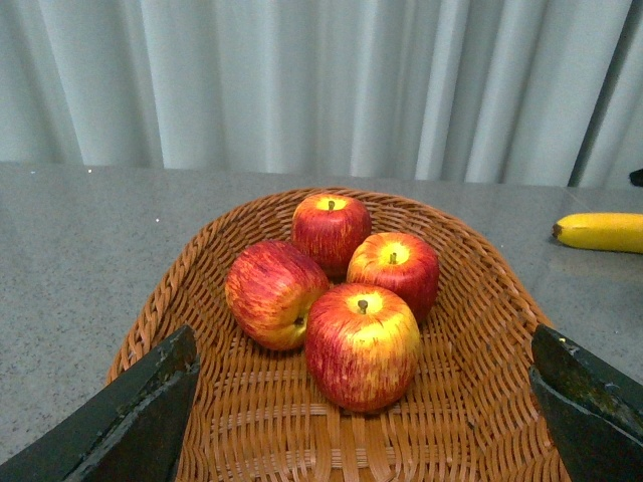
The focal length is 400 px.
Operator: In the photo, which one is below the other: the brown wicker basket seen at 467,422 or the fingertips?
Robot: In the photo, the brown wicker basket seen at 467,422 is below the fingertips.
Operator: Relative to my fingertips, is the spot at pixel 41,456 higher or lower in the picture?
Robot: In the picture, the spot at pixel 41,456 appears lower than the fingertips.
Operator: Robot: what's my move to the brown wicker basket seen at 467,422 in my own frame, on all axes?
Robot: 8.0 cm right, 14.3 cm down and 7.9 cm forward, relative to the hand.
